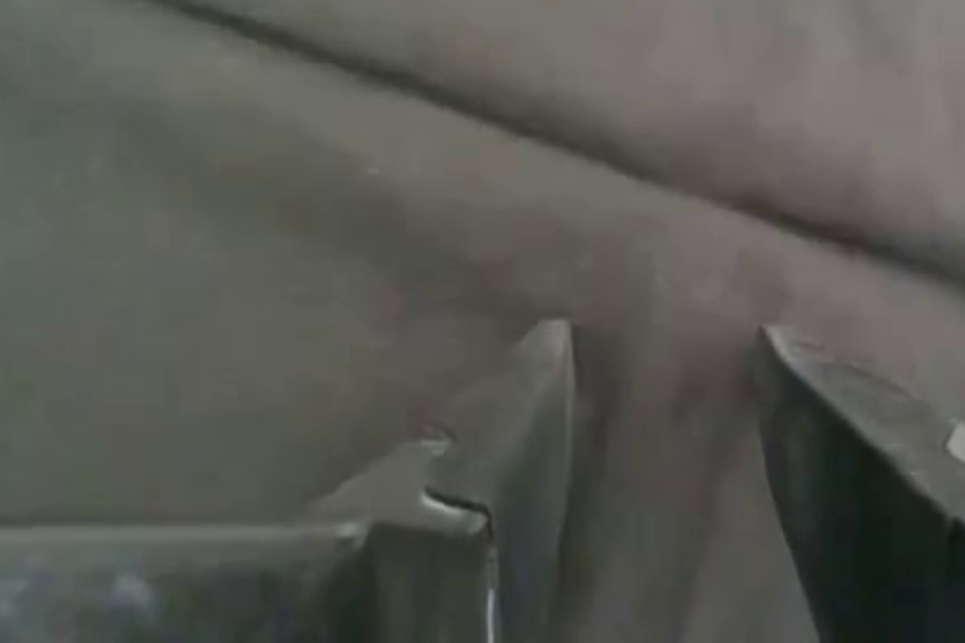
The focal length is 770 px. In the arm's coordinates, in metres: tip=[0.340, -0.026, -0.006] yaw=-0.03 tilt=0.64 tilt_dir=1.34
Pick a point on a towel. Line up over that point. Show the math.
Towel: pixel (545, 12)
Where the gripper would land: (651, 363)
Gap right in the image ~ -0.018 m
Gap up in the image ~ 0.058 m
Image right, in the arm's axes = (cos(yaw), sin(yaw)) = (cos(-0.03), sin(-0.03)) = (1.000, -0.030)
Image up, in the arm's axes = (-sin(yaw), cos(yaw)) = (0.030, 1.000)
Move = gap right * image right + gap up * image up = -0.018 * (1.000, -0.030) + 0.058 * (0.030, 1.000) = (-0.016, 0.059) m
Goal = tip + move = (0.340, -0.026) + (-0.016, 0.059) = (0.324, 0.033) m
Distance to move = sqrt((-0.016)**2 + 0.059**2) = 0.061 m
Lined up before moving (within 0.02 m)? 0.061 >= 0.02, so no
